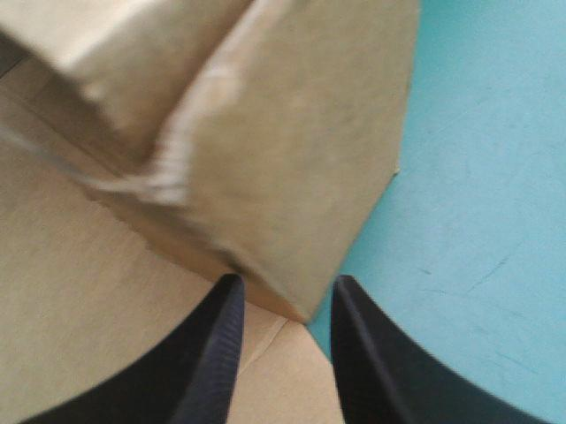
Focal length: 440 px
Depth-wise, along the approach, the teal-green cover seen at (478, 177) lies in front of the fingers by 12.6 centimetres.
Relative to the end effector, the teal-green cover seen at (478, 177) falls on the right.
